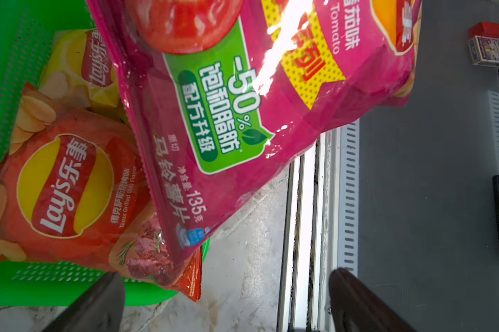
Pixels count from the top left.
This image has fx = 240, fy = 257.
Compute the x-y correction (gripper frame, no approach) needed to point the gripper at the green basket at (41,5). Move the gripper 23.6 cm to the left and 10.1 cm up.
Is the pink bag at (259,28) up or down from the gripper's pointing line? In the gripper's own frame, pointing straight at the pink bag at (259,28) requires the gripper to move up.
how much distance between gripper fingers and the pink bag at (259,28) Distance is 9.5 cm.
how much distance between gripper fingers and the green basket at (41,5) Distance is 38.2 cm.
